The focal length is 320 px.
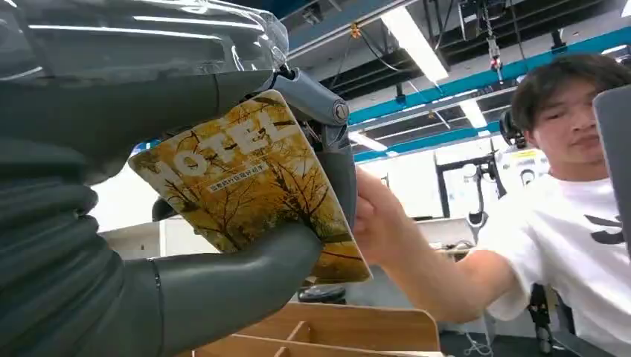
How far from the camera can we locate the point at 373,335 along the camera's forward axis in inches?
8.67

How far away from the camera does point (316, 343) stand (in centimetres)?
24.2

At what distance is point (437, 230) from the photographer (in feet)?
10.142

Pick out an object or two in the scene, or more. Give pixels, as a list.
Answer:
- yellow card [246, 179]

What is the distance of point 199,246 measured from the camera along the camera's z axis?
1.789 feet

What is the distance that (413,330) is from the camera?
0.208 m

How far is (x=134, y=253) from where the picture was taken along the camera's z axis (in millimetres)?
890

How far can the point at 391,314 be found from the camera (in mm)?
216
